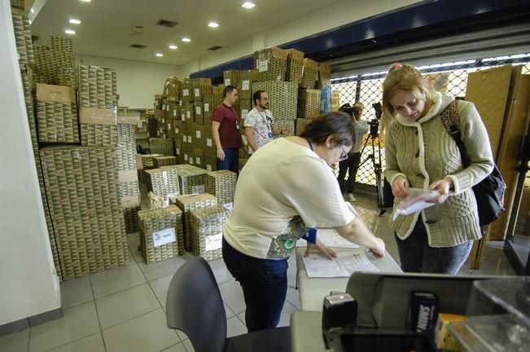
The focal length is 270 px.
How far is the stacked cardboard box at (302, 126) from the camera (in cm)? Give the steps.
Endpoints: (310, 118), (296, 135)
True size: about 31.1 cm
Size in pixels = sqrt((310 - 296)^2 + (135 - 118)^2) = 22 px
Distance from the camera = focal length * true size / size in pixels = 270 * 31.1 / 22 = 381.7 cm
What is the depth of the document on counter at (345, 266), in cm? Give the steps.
Endpoints: (305, 268), (373, 263)
True size: about 27.5 cm
Size in pixels = sqrt((373 - 305)^2 + (268 - 263)^2) = 68 px
Distance from the camera = focal length * true size / size in pixels = 270 * 27.5 / 68 = 109.2 cm
